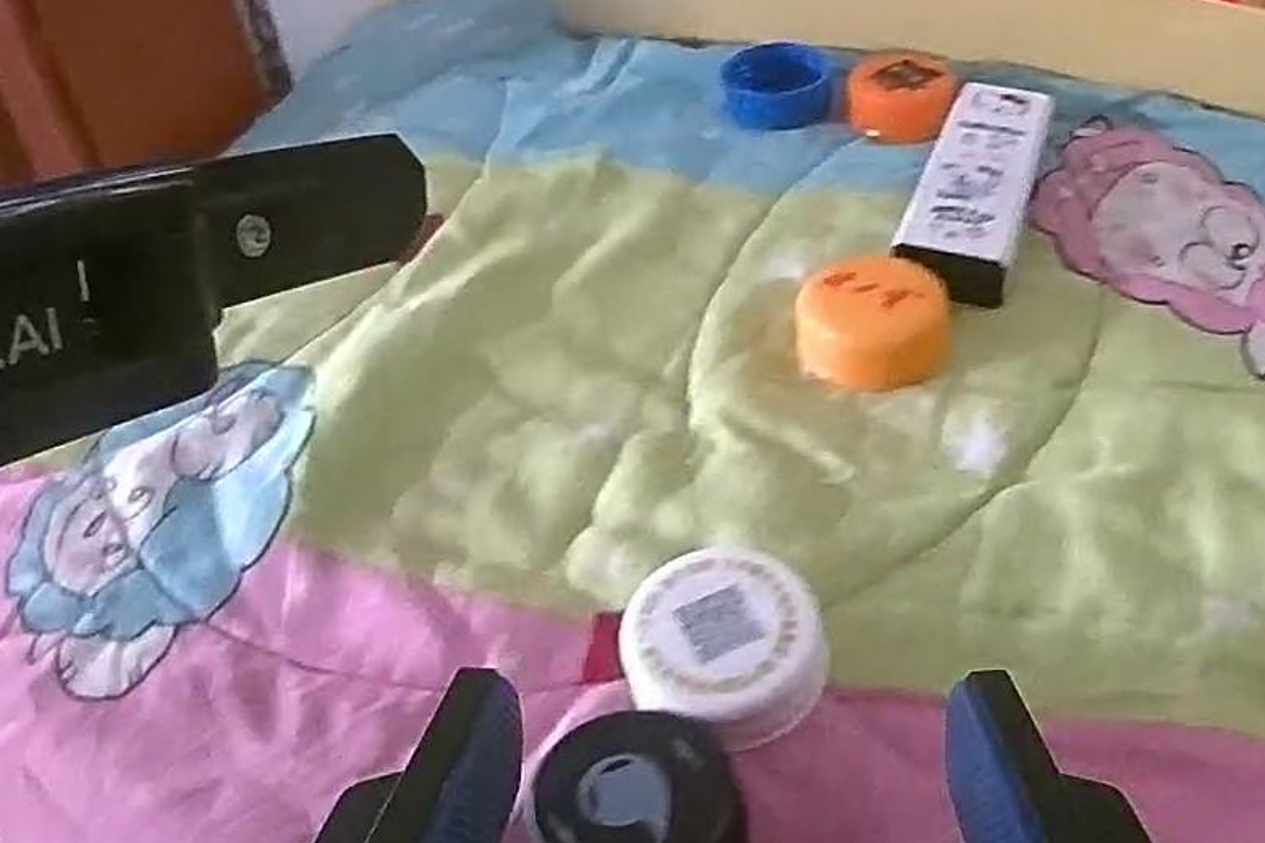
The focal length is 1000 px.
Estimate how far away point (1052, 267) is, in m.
0.21
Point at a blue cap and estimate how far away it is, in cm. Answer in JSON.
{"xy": [772, 86], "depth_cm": 27.2}
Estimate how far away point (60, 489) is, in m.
0.19
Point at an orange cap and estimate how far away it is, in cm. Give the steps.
Location: (871, 321)
Opposite edges: (796, 321), (948, 321)
Span in pixels = 948 - 796 = 152 px
Real span ≈ 2.9 cm
Depth = focal length · real span / span in pixels = 1000 · 2.9 / 152 = 19.1 cm
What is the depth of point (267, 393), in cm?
20.3
